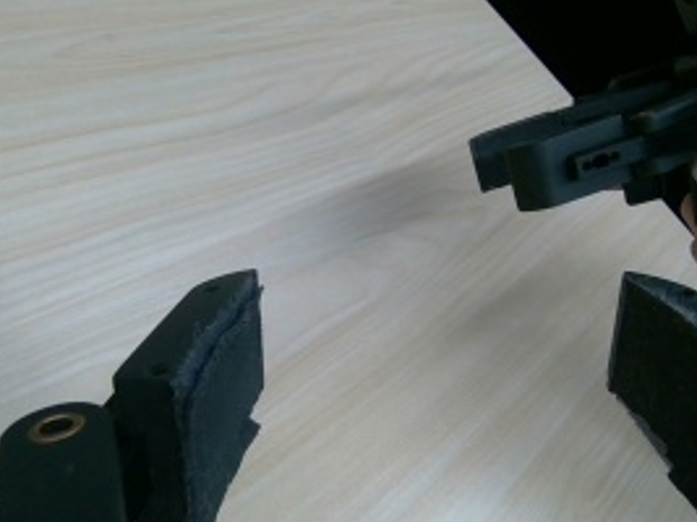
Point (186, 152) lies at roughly 30 cm from the camera.
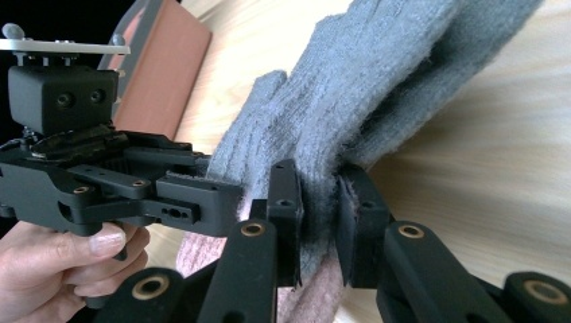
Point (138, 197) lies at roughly 13 cm from the camera.
